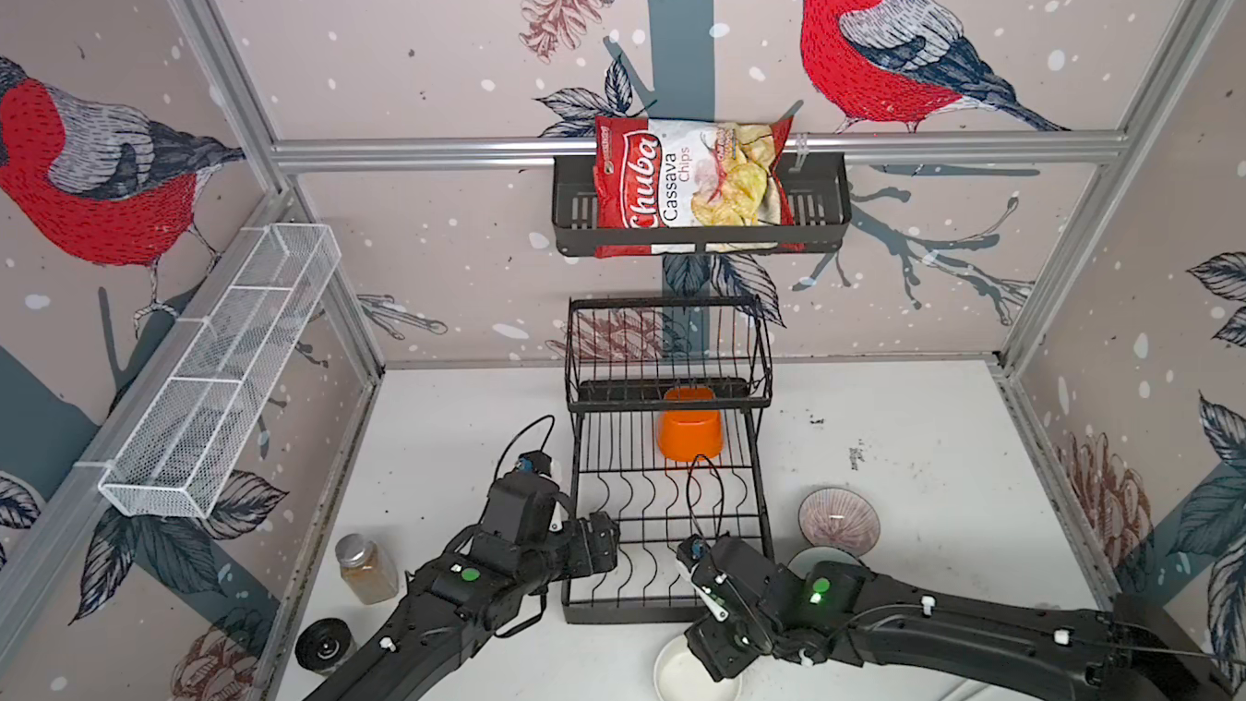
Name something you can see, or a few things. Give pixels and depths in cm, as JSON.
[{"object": "red cassava chips bag", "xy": [664, 187], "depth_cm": 88.8}, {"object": "small jar with brown contents", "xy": [363, 566], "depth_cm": 87.2}]
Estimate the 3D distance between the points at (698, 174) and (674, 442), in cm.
40.0
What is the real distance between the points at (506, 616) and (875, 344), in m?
0.91
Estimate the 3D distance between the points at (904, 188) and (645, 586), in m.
0.71
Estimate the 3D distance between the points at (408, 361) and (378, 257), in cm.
23.6
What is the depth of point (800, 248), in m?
0.92
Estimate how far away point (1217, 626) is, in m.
0.82
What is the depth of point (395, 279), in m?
1.14
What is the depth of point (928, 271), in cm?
114.1
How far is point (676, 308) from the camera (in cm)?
119.5
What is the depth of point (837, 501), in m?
0.99
